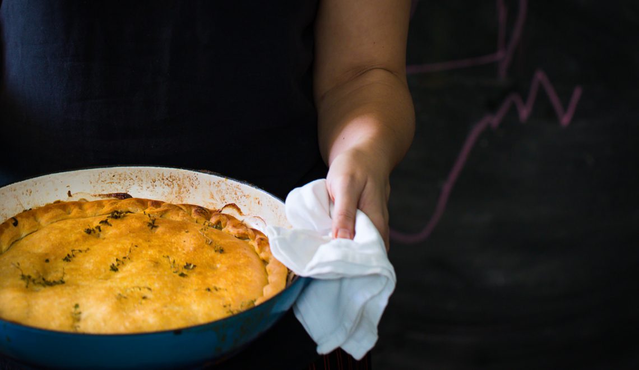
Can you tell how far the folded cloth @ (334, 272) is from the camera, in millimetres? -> Maybe 943 mm.
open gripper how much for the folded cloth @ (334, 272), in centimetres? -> Somewhere near 11.4 cm.
